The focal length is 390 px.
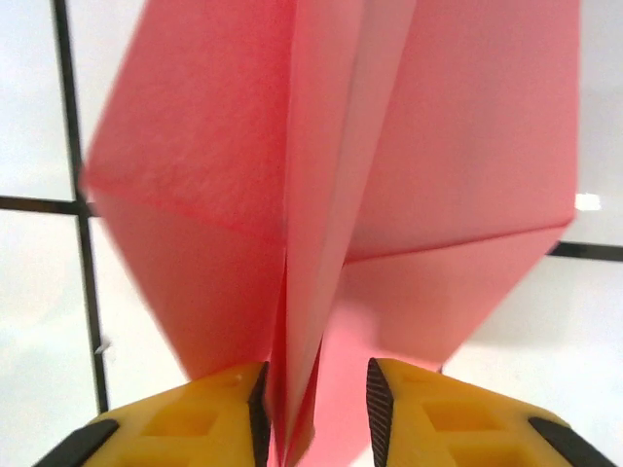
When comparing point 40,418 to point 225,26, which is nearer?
point 225,26

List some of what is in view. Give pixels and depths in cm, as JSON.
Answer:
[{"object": "pink-red paper plane", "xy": [331, 146], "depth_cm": 8.7}]

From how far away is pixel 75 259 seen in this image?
108mm

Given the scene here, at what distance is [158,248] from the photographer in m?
0.10

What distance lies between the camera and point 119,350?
115 millimetres

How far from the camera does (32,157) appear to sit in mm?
101

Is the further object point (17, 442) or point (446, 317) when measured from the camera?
point (17, 442)

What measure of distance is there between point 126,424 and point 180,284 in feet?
0.15

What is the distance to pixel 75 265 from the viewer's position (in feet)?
0.36

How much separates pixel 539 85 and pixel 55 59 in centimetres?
11.3

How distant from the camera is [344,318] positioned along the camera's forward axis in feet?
0.33

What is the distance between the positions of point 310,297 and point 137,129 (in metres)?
0.06

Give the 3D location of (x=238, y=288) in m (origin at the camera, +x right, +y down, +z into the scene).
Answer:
(-0.019, 0.013, 0.101)

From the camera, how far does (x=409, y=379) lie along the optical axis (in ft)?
0.25

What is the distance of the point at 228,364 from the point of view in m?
0.11

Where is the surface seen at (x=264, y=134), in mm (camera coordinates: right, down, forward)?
(-11, -24, 89)

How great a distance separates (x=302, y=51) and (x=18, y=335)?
119 mm

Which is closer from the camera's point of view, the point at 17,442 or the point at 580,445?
the point at 580,445
